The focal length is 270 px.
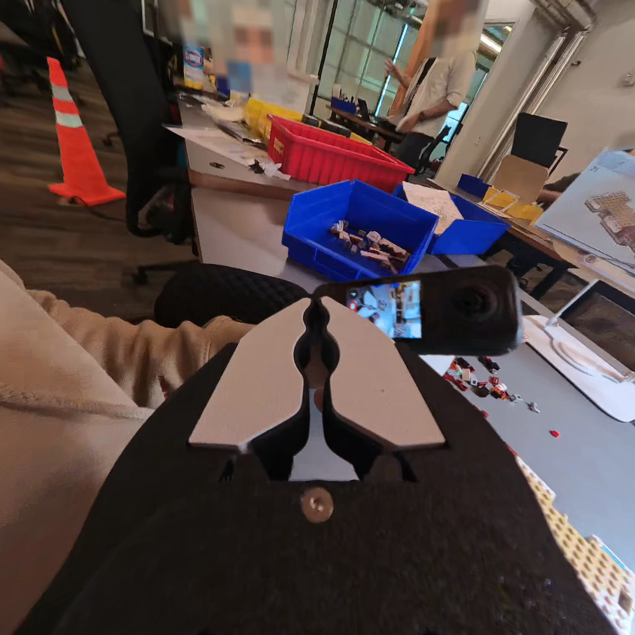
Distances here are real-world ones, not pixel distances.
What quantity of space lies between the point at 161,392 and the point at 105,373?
0.146ft

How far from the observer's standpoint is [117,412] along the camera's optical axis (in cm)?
16.6

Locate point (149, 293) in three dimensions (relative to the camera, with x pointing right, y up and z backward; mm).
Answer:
(-836, 120, -1329)

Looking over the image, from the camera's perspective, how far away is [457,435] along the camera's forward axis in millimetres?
65

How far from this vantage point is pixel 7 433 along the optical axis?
0.403ft

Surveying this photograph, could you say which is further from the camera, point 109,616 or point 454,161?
point 454,161

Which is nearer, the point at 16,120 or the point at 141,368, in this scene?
the point at 141,368

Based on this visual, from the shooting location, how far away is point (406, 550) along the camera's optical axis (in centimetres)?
4.4

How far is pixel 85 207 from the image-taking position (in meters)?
1.715

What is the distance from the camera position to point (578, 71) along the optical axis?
11.667 feet

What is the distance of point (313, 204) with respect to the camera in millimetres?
480

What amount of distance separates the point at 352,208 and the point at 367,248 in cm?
12.5

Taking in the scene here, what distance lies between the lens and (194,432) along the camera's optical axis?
0.066 meters

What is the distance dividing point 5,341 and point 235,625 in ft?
0.597

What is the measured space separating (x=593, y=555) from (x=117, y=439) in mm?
370

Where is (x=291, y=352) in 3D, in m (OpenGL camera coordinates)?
(-0.009, -0.012, -0.092)

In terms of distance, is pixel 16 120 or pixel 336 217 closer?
pixel 336 217

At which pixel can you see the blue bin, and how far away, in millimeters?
(309,220), 488 millimeters
